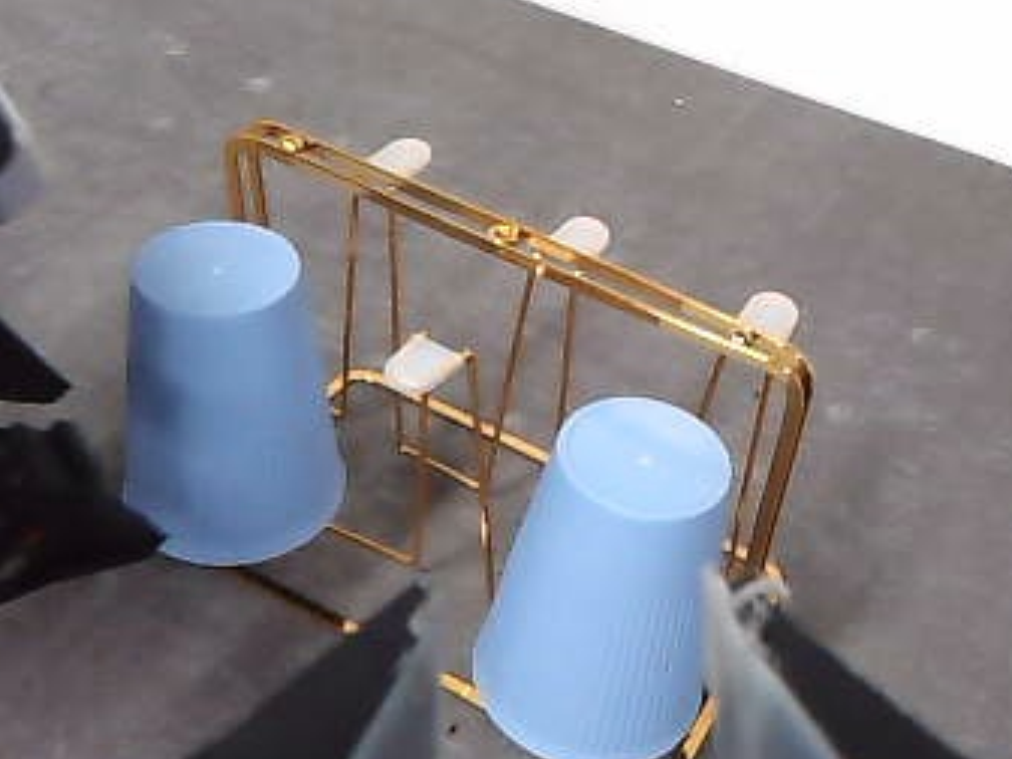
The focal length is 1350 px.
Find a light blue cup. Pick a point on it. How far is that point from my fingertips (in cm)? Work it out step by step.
Where the fingertips would meet: pixel (598, 616), depth ≈ 13.4 cm
Light blue cup: pixel (236, 471), depth ≈ 46.9 cm
Ahead = object depth - fingertip depth = 46.9 - 13.4 = 33.5 cm
Right of the fingertips ≈ -12.5 cm
Down from the fingertips ≈ 1.5 cm
Distance = sqrt(ahead^2 + right^2 + down^2) = sqrt(33.5^2 + (-12.5)^2 + 1.5^2) = 35.8 cm
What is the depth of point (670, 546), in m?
0.41
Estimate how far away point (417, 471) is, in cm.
58.5
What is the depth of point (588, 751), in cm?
44.6
